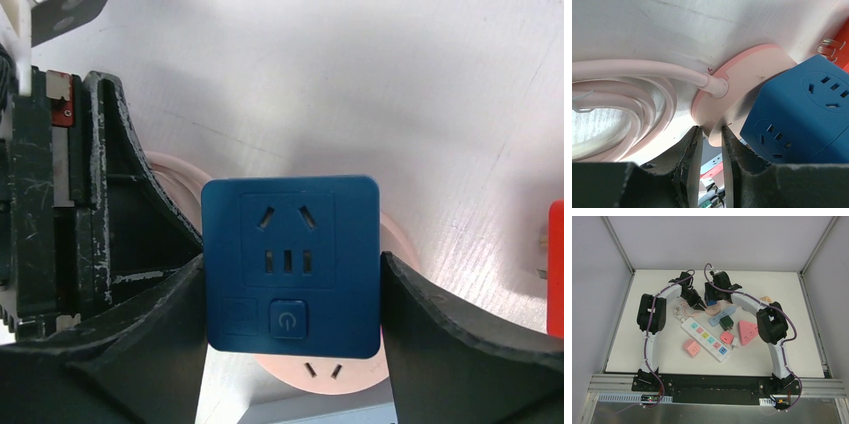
Q1. Which object lies further away from the lens, the table @ 455,89 or the blue plug @ 290,260?
A1. The table.

Q2. Find the depth of the spot at 430,206. In inches, please.
A2. 7.8 inches.

Q3. how far away is the blue plug @ 290,260 from the table @ 455,89
In inches, please.
A3. 5.4 inches.

Q4. What's nearer the camera in this picture, the spot at 483,398 or the spot at 507,187?
A4. The spot at 483,398.

Q5. So which is further, the spot at 43,222 or the spot at 341,106?
A5. The spot at 341,106.

